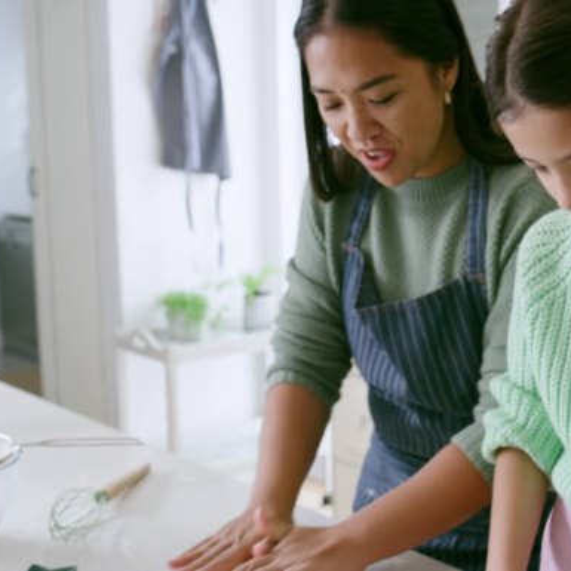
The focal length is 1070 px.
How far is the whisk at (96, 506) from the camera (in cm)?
135.6
